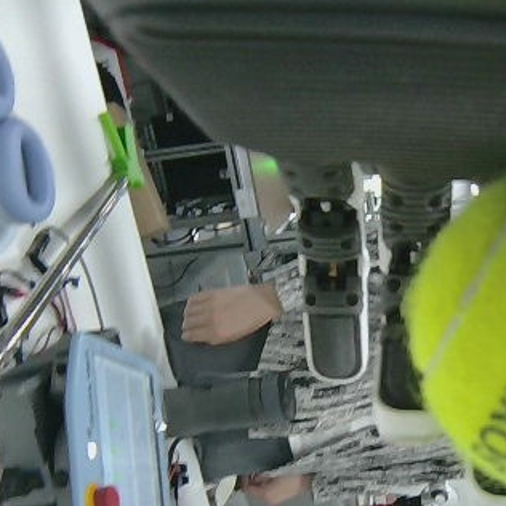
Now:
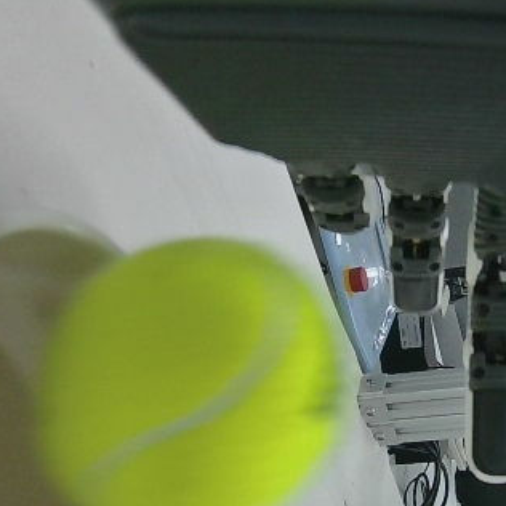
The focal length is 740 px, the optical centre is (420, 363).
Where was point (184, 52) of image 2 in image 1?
on the gripper
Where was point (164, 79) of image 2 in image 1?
on the gripper
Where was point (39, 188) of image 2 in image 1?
out of view
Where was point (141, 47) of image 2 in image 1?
on the gripper
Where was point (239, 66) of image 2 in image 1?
on the gripper
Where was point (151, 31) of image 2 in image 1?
on the gripper
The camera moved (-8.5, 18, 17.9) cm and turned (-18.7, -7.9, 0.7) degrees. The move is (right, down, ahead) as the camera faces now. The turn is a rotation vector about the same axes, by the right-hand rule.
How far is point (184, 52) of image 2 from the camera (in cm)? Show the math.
In image 1: it moves with the camera, so can't triangulate
Depth by eye ~ 8.0 cm
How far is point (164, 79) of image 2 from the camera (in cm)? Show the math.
In image 1: it moves with the camera, so can't triangulate
Depth by eye ~ 8.4 cm
